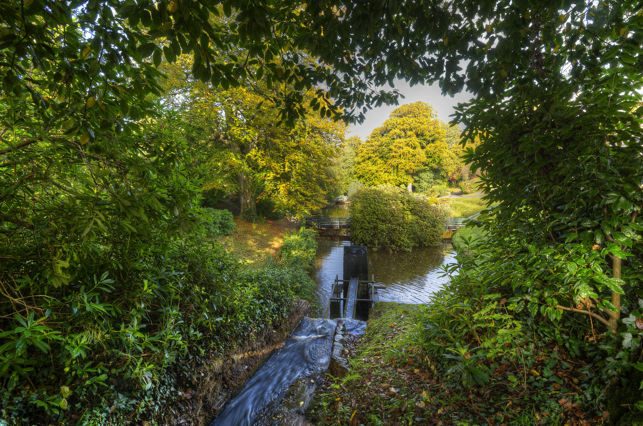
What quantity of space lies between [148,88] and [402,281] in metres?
10.1

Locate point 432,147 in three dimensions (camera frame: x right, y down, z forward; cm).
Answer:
(1010, -598, 2216)

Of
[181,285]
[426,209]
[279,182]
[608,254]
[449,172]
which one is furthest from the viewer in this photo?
[449,172]

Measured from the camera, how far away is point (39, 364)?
5.77 ft

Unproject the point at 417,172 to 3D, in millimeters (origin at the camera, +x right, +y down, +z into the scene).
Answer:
(9585, -4081, 24172)

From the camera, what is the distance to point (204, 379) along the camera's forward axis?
2.84m

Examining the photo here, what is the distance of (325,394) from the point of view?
2709mm

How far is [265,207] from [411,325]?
15.5m

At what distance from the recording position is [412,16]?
7.51ft

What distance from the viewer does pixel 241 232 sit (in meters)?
13.0

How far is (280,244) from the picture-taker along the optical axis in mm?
13102

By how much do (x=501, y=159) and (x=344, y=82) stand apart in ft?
6.85

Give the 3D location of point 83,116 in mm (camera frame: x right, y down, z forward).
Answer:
(-1396, -569, 1425)

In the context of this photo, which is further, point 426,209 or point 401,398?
point 426,209

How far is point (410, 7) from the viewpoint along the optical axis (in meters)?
2.10

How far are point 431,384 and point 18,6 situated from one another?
3.93 metres

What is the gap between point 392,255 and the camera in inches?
534

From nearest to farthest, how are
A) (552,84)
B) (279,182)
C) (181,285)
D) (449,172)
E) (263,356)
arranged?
(552,84)
(181,285)
(263,356)
(279,182)
(449,172)

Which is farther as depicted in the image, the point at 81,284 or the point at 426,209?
the point at 426,209

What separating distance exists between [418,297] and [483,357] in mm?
6774

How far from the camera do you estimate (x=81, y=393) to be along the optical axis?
1.84 metres

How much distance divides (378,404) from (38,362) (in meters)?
2.70

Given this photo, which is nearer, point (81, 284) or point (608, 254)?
point (608, 254)
